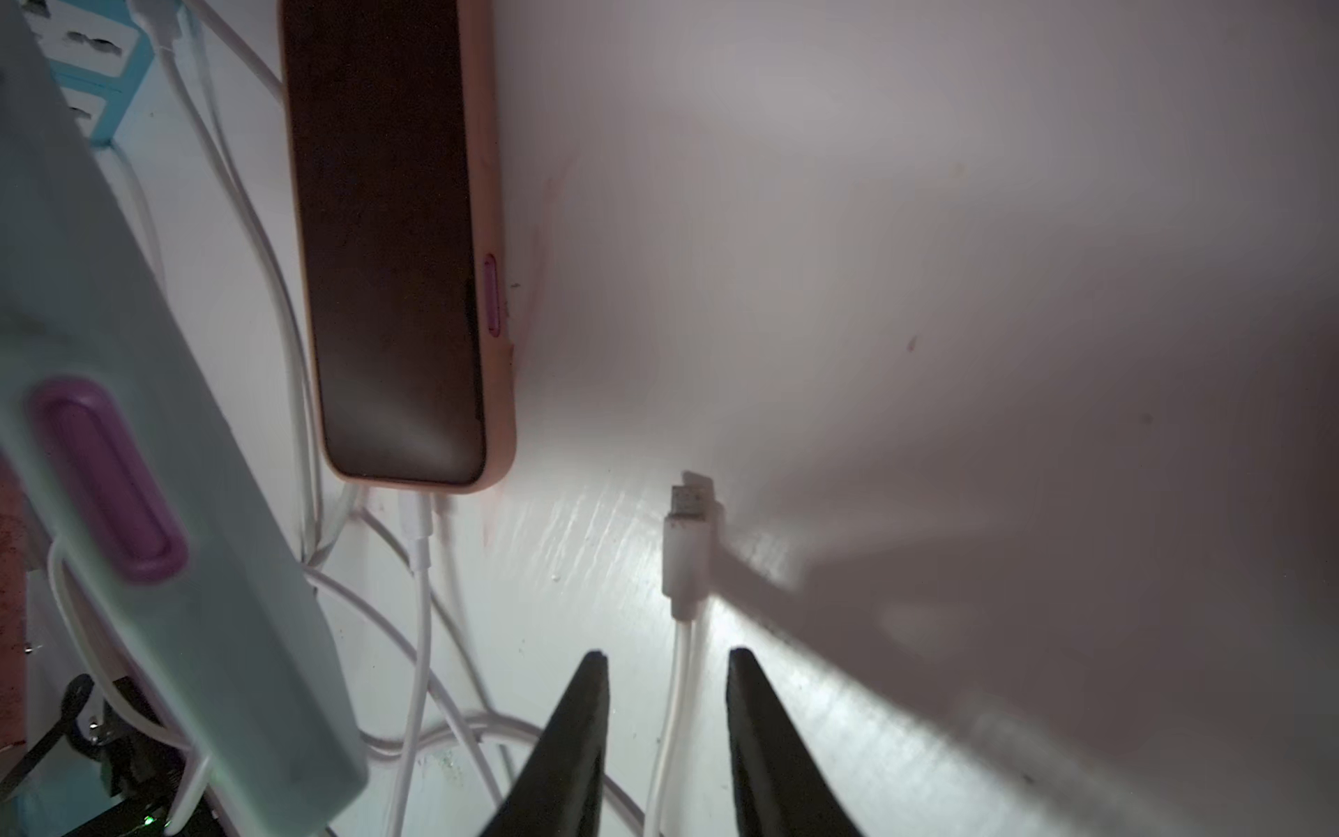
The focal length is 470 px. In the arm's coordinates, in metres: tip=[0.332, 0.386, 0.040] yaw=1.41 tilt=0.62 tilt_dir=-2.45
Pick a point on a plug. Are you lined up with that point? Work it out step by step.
Plug: pixel (688, 559)
Going straight down, the gripper lands at: (708, 628)
Gap right in the picture ≈ -0.003 m
Gap up in the picture ≈ 0.018 m
Picture right, in the arm's axes = (cos(yaw), sin(yaw)) = (cos(1.41), sin(1.41)) = (0.160, 0.987)
Picture up, in the arm's axes = (-sin(yaw), cos(yaw)) = (-0.987, 0.160)
Move = gap right · picture right + gap up · picture up = -0.003 · (0.160, 0.987) + 0.018 · (-0.987, 0.160) = (-0.018, 0.000) m
Target = tip + move = (0.332, 0.386) + (-0.018, 0.000) = (0.314, 0.386) m
Distance to move = √((-0.018)² + 0.000²) = 0.018 m
Lined up (within 0.02 m)? 0.018 < 0.02, so yes
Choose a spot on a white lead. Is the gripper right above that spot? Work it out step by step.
White lead: pixel (416, 552)
Going straight down, the gripper lands at: (708, 628)
Gap right in the picture ≈ -0.101 m
Gap up in the picture ≈ 0.002 m
Picture right, in the arm's axes = (cos(yaw), sin(yaw)) = (cos(1.41), sin(1.41)) = (0.160, 0.987)
Picture up, in the arm's axes = (-sin(yaw), cos(yaw)) = (-0.987, 0.160)
Move = gap right · picture right + gap up · picture up = -0.101 · (0.160, 0.987) + 0.002 · (-0.987, 0.160) = (-0.018, -0.099) m
Target = tip + move = (0.332, 0.386) + (-0.018, -0.099) = (0.314, 0.287) m
Distance to move = √((-0.018)² + (-0.099)²) = 0.101 m
Lined up (within 0.02 m)? 0.101 ≥ 0.02, so no
